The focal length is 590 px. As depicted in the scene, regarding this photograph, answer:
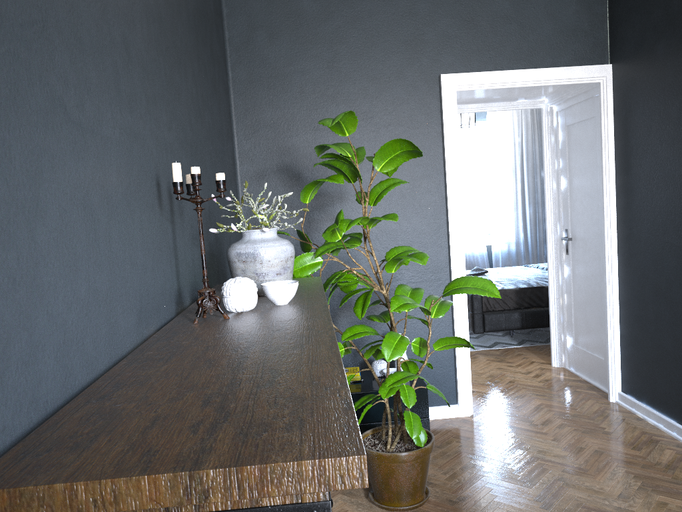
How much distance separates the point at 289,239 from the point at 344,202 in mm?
438

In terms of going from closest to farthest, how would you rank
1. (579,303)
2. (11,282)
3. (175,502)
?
(175,502) < (11,282) < (579,303)

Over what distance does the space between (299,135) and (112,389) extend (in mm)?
3004

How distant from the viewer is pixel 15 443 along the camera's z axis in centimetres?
82

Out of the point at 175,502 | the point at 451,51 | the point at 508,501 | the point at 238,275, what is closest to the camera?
the point at 175,502

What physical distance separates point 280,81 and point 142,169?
94.3 inches

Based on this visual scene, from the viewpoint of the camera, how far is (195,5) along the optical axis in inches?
105

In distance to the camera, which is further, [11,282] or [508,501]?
[508,501]

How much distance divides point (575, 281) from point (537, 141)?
4.32 metres

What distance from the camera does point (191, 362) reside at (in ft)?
3.83

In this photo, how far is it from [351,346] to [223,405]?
240cm

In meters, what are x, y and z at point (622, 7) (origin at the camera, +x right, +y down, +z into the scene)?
(1.76, -1.61, 3.70)

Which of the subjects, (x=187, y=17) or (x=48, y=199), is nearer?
(x=48, y=199)

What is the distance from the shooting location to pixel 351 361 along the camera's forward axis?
3.97 m

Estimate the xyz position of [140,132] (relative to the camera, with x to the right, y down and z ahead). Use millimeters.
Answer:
(-537, -356, 1580)

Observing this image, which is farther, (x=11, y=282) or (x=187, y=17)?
(x=187, y=17)

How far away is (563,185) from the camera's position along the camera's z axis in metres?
4.78

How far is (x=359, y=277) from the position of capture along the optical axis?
2.94m

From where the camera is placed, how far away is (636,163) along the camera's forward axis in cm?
367

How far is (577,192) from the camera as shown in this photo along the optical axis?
457 cm

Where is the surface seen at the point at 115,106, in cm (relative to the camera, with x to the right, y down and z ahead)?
(-53, -37, 138)

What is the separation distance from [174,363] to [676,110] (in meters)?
3.18

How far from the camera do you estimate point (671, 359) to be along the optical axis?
347 centimetres
